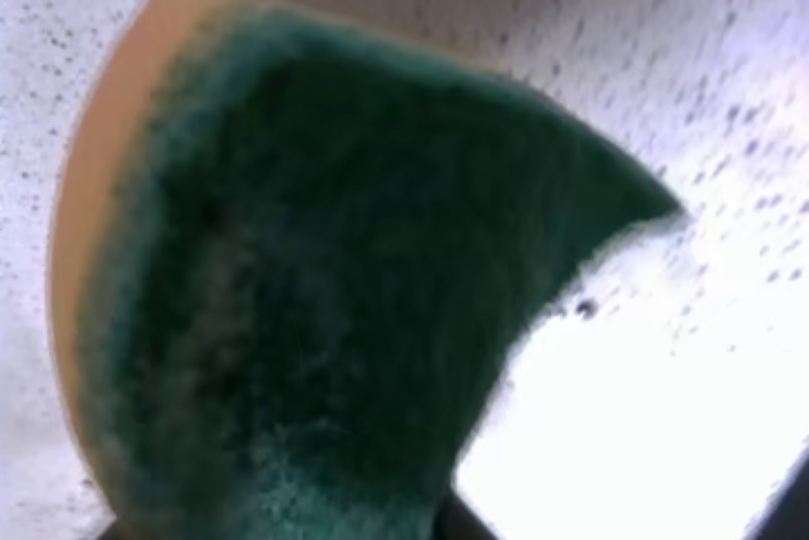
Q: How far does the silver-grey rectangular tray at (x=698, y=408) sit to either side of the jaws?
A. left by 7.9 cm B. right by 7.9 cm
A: B. right by 7.9 cm
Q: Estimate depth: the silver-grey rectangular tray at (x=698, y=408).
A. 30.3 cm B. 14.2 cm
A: B. 14.2 cm
